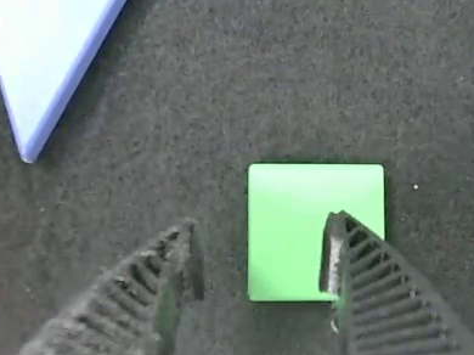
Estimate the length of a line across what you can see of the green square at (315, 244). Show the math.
True size ≈ 3.6 cm
Edge pixels: (315, 163), (315, 300)
Apparent size = 300 - 163 = 137 px
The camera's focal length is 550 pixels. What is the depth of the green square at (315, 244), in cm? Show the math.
Distance from the camera = focal length * true size / apparent size = 550 * 3.6 / 137 = 14.5 cm
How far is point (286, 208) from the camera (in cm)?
14.4
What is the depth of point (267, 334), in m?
0.149
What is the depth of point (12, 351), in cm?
14.8
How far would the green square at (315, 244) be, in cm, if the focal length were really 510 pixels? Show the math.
Distance from the camera = focal length * true size / apparent size = 510 * 3.6 / 137 = 13.4 cm
